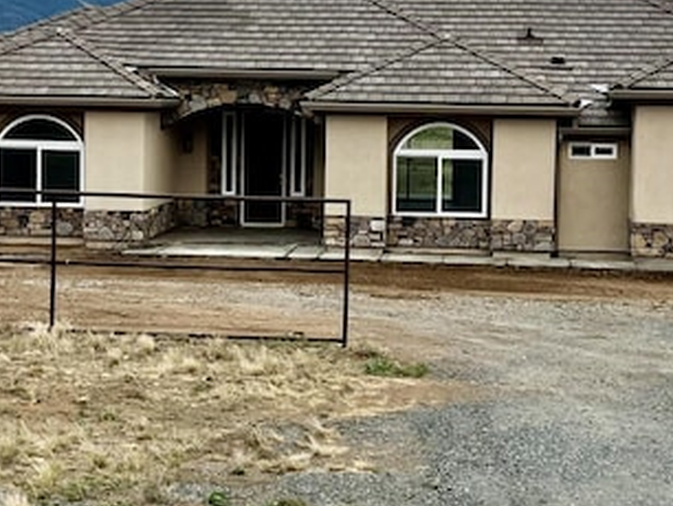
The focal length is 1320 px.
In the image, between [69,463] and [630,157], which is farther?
[630,157]

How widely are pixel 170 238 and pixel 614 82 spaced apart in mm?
9239

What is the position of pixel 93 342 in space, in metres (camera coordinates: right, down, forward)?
(-2.81, 1.03, 15.36)

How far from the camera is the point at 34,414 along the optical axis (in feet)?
39.1

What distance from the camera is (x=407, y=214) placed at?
80.3 feet

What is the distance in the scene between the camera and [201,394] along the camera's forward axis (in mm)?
12965

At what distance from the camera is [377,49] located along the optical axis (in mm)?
26295

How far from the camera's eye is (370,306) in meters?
19.1

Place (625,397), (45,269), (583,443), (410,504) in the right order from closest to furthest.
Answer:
(410,504) < (583,443) < (625,397) < (45,269)

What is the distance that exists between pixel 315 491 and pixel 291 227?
735 inches

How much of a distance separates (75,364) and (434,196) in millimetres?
11379

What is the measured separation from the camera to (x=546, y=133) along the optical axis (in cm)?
2392

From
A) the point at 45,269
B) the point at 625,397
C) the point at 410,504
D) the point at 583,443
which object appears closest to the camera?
the point at 410,504

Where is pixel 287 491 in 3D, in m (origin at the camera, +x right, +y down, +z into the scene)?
(-0.36, 1.74, 9.75)

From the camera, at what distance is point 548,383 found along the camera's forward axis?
45.6ft

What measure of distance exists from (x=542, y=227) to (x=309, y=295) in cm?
590

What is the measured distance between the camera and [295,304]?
63.3ft

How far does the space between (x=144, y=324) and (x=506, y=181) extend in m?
9.35

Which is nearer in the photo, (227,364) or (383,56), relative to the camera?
(227,364)

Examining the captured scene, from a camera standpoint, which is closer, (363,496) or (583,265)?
(363,496)

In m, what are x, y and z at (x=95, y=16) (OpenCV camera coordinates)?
(-5.21, -5.12, 28.42)

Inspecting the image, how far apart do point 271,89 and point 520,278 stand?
269 inches

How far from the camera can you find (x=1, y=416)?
466 inches
